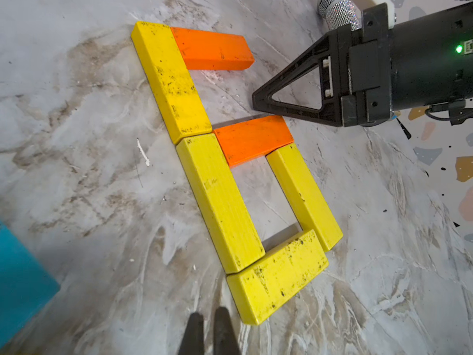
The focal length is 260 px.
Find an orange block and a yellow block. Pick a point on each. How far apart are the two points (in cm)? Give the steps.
Orange block: at (210, 51), depth ≈ 22.6 cm
Yellow block: at (173, 90), depth ≈ 18.7 cm
Gap across the image ≈ 5.1 cm
Depth gap = 22.6 - 18.7 = 3.9 cm
Distance = sqrt(gap across the image^2 + depth gap^2) = sqrt(5.1^2 + 3.9^2) = 6.4 cm
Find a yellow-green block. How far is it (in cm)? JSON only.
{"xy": [314, 215], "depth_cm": 22.2}
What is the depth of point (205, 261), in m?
0.170
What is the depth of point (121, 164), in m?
0.163
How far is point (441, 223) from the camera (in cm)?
40.4
